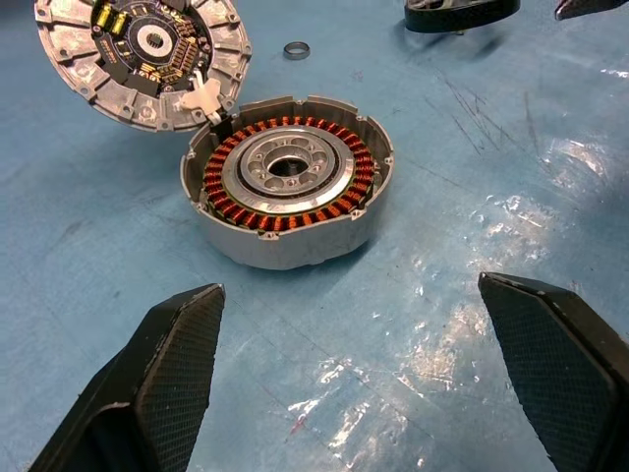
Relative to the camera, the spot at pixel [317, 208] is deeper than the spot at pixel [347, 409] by 0.024 m.
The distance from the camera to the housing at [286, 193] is 0.167 m.
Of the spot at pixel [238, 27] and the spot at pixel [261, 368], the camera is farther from the spot at pixel [238, 27].
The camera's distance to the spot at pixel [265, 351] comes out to 0.152 m.
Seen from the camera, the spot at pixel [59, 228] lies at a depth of 0.188 m.
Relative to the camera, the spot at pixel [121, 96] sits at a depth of 0.166 m.
